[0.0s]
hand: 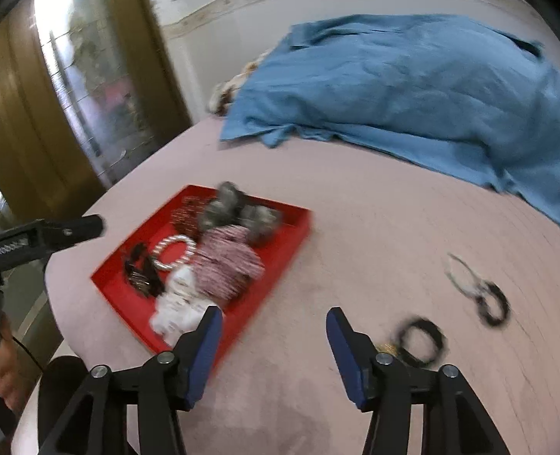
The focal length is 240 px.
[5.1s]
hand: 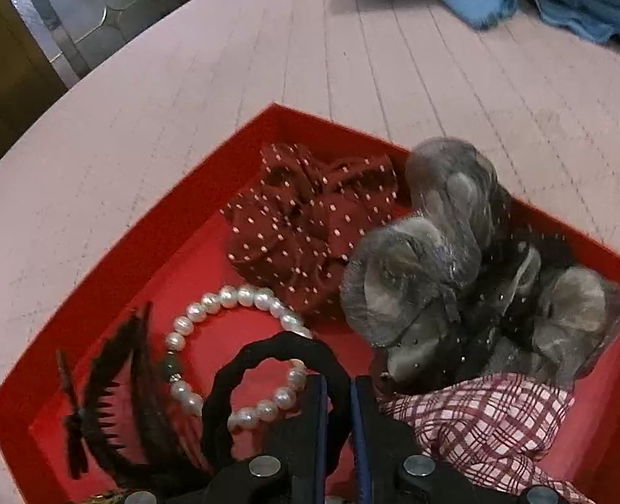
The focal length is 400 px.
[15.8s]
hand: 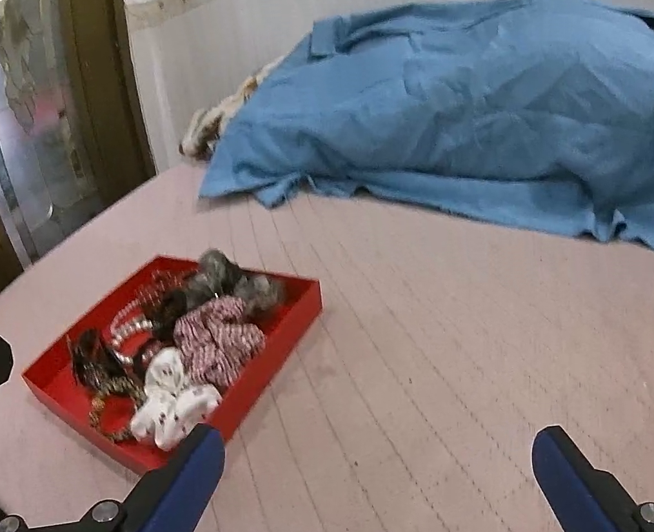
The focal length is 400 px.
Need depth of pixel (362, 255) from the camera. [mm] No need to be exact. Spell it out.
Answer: Four hundred eighty-two millimetres.
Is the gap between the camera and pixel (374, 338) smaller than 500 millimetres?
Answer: Yes.
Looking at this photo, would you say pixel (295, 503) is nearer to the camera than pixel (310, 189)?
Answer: Yes.
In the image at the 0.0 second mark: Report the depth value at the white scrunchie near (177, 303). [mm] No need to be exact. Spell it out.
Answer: Two hundred nineteen millimetres.
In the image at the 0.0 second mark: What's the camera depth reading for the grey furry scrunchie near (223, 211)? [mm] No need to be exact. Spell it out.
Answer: Two hundred eighty-eight millimetres.
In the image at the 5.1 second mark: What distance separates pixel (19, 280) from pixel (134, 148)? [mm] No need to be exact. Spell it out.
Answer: One hundred forty millimetres.
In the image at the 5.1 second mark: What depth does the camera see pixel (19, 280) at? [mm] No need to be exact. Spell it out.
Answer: Two hundred forty-four millimetres.
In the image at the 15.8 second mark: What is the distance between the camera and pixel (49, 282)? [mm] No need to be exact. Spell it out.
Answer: Five hundred sixty millimetres.
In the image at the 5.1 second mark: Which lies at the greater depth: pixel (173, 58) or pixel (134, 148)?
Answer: Pixel (173, 58).
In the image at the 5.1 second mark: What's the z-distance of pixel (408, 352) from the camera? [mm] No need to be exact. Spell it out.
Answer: One hundred sixteen millimetres.
